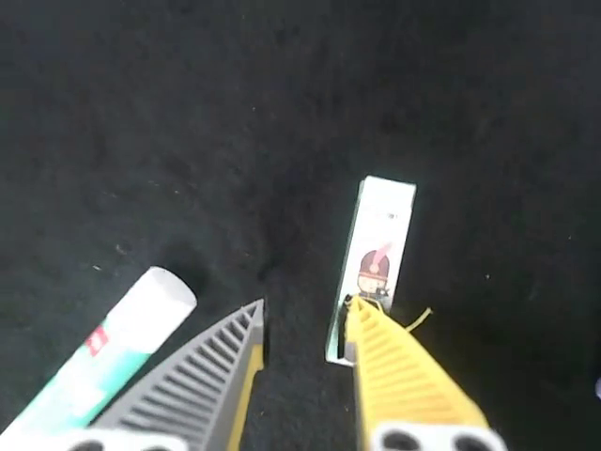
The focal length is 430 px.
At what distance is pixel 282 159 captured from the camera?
0.155 metres

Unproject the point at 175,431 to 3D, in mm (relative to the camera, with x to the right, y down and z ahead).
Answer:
(-21, 38, 78)

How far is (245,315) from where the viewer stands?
11.4 cm

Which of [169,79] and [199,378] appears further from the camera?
[169,79]

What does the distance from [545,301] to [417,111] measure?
7.9 cm

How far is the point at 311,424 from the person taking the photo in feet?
0.511

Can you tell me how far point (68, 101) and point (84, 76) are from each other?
0.011 meters

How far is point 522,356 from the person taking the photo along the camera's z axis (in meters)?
0.149

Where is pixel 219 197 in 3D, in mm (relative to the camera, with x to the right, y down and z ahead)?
(-26, -8, 157)

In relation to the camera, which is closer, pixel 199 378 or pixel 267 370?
pixel 199 378

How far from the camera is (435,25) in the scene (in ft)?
0.492

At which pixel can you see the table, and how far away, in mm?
[142, 113], 159 mm

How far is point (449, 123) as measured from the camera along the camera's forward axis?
150 millimetres

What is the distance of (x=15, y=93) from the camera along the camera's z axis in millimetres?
164

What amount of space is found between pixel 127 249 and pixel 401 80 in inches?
4.61

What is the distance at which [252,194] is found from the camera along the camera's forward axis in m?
0.156

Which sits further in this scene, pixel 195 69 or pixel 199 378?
pixel 195 69

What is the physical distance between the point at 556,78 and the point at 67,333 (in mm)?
199
